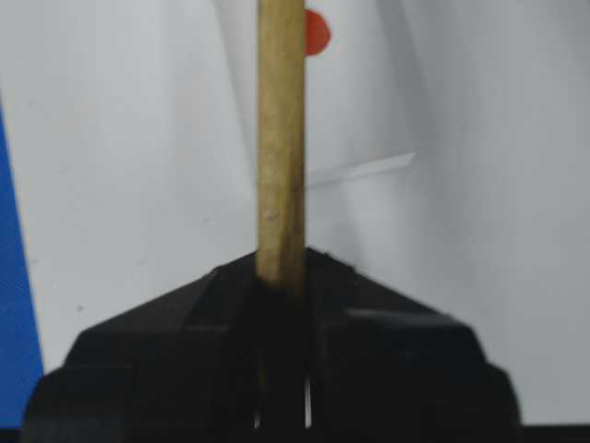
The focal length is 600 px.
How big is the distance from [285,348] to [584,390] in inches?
5.78

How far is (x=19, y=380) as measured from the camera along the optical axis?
0.755 ft

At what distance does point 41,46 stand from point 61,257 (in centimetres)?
8.9

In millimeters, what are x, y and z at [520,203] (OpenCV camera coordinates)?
(88, -10, 229)

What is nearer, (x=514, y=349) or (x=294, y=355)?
(x=294, y=355)

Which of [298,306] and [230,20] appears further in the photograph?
[230,20]

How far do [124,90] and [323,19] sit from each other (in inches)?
3.30

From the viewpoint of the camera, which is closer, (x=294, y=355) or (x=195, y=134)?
(x=294, y=355)

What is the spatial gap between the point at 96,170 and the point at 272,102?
131 mm

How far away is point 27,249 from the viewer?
233 mm

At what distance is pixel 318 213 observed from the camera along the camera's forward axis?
0.230 meters

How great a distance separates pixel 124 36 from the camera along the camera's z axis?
246 mm

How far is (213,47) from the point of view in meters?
0.243

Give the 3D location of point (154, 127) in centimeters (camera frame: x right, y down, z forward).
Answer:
(-5.4, -4.1, 23.8)

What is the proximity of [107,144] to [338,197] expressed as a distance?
0.094 metres

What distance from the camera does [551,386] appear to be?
218 mm

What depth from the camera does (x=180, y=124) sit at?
23.8 centimetres

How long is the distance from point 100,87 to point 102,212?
0.170 feet

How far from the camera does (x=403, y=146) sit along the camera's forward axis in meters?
0.217

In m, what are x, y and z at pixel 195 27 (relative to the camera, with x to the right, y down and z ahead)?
(-0.039, -0.083, 0.245)

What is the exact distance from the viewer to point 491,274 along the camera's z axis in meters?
0.225
